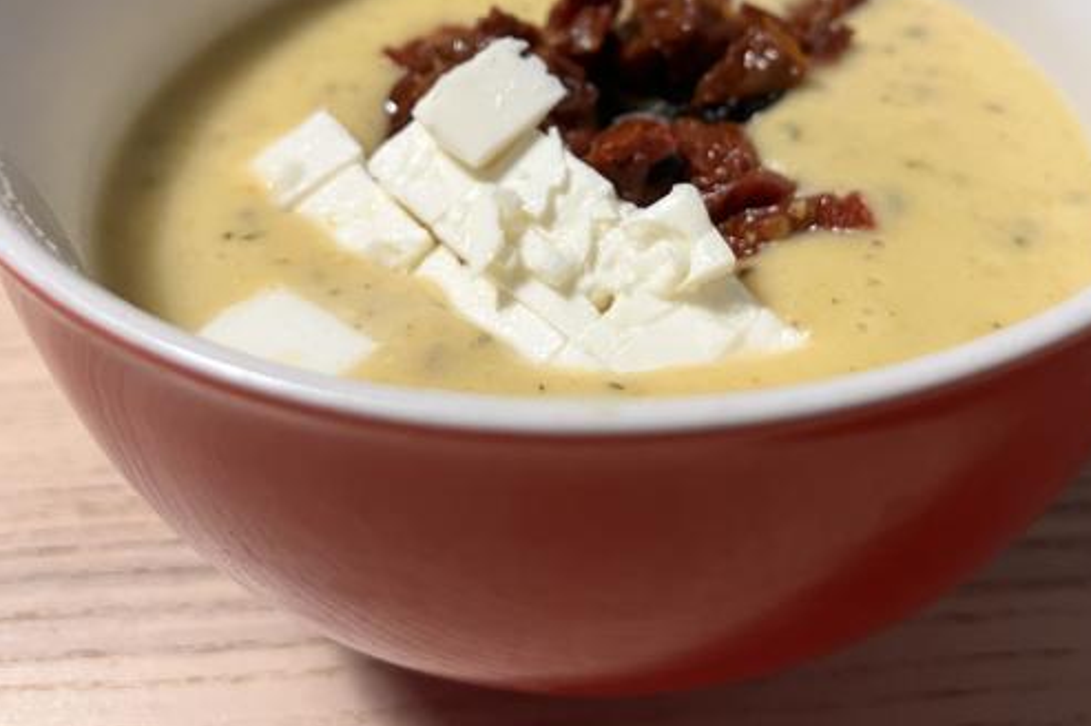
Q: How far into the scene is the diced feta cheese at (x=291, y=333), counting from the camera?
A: roughly 29.1 cm
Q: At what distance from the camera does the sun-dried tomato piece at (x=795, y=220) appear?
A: roughly 31.1 cm
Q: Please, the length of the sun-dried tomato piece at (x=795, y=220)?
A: roughly 1.9 cm
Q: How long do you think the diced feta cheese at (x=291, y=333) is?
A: roughly 1.9 cm
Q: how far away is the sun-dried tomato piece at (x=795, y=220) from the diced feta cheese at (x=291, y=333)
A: roughly 6.5 cm
